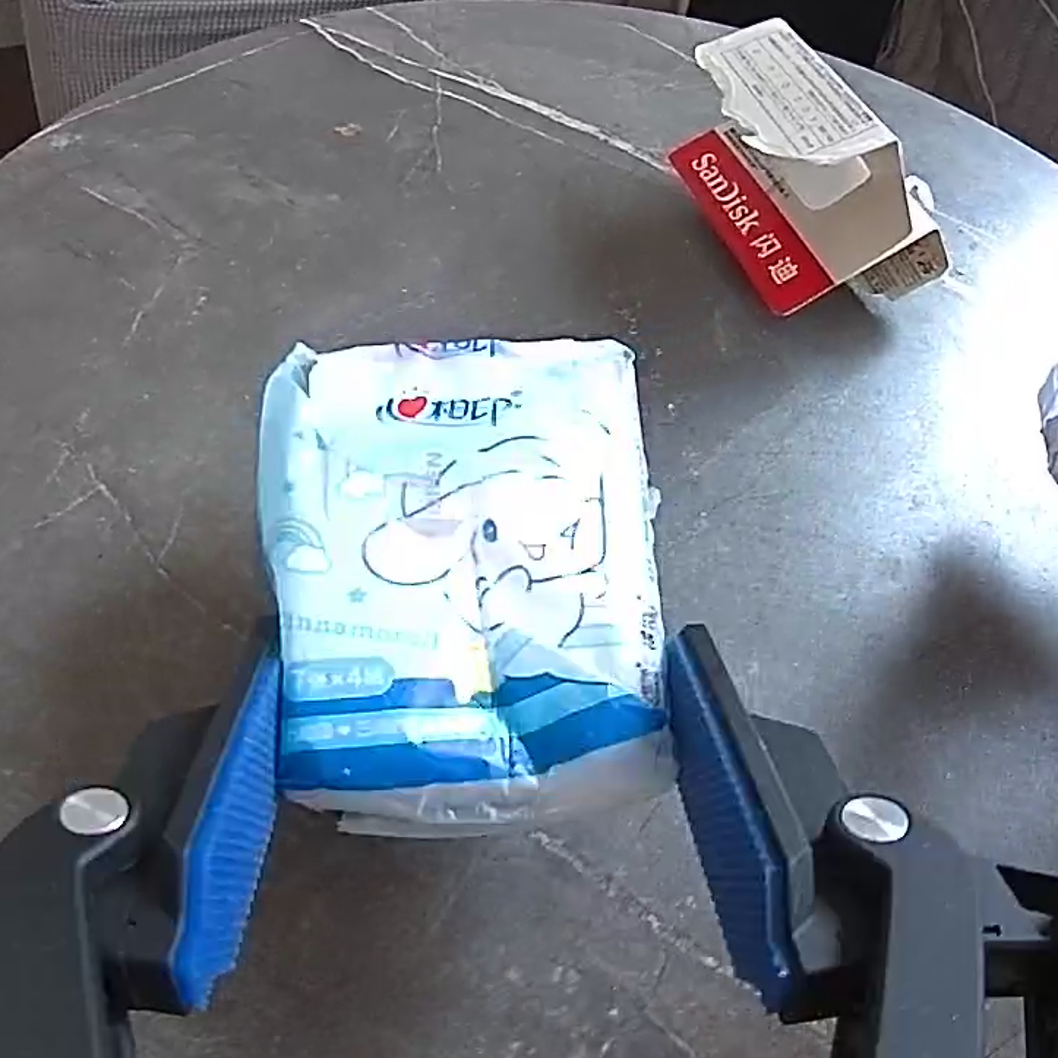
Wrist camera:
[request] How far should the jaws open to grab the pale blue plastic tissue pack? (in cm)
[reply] 5.0
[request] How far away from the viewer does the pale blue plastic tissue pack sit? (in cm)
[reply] 12.2
